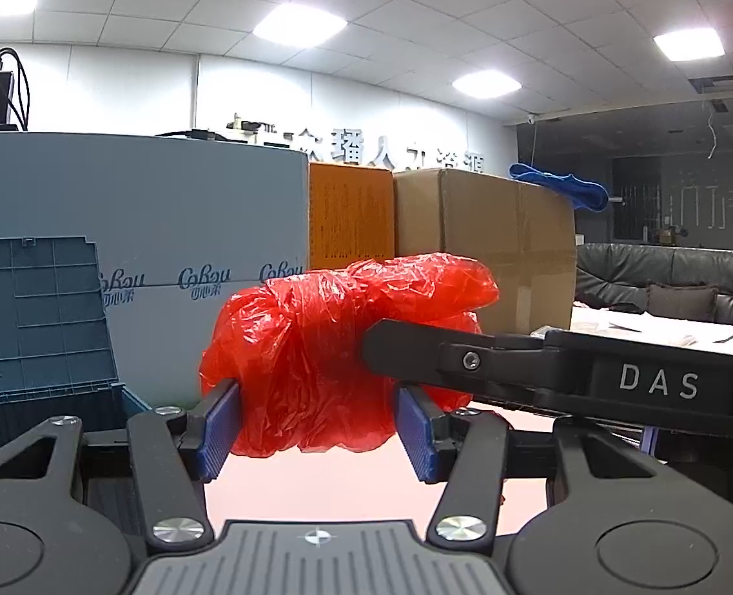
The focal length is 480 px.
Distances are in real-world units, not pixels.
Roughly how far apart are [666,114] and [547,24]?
2.481m

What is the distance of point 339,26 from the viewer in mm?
3402

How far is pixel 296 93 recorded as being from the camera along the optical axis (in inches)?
169.78

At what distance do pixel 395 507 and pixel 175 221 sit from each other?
1.002 ft

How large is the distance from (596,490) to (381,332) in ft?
0.271

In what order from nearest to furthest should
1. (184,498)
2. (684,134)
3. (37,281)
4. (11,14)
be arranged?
(184,498) < (37,281) < (11,14) < (684,134)

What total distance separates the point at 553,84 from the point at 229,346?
17.351ft

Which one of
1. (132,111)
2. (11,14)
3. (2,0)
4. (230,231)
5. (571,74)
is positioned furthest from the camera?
(571,74)

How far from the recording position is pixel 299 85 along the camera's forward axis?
4319 millimetres

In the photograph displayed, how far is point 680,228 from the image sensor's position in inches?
210.42

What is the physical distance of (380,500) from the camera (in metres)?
0.313

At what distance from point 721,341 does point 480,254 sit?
21.57 inches

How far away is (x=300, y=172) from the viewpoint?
1.631ft

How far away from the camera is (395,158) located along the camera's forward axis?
16.527 ft

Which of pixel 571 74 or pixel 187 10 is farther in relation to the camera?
pixel 571 74

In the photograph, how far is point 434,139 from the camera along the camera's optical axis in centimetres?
532.2

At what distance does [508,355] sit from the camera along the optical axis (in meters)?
0.118

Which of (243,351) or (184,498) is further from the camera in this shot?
(243,351)

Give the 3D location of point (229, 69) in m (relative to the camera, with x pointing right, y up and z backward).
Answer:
(-1.210, 2.073, -3.914)

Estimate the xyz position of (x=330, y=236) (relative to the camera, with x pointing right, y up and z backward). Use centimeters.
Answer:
(-4.9, 8.4, -65.4)

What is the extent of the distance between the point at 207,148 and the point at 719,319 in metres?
2.032

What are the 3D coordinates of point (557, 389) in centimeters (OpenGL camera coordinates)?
(4.4, -2.1, -10.5)
